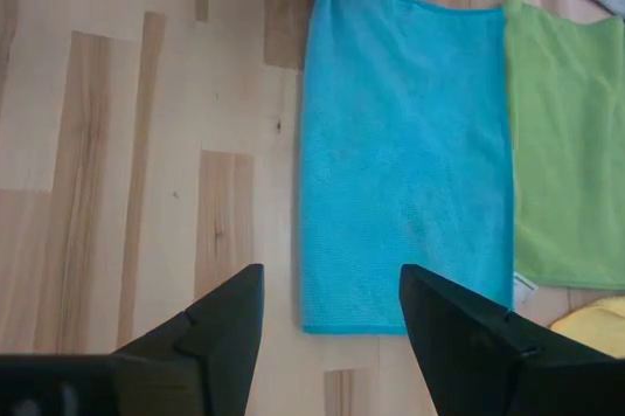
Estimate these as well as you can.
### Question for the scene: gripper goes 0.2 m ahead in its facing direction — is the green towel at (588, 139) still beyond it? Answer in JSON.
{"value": true}

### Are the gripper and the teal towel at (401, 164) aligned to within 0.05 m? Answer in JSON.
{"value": false}

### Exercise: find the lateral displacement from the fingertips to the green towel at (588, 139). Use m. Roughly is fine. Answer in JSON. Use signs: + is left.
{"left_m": -0.29}

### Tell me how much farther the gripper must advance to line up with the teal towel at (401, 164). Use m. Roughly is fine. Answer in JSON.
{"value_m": 0.21}

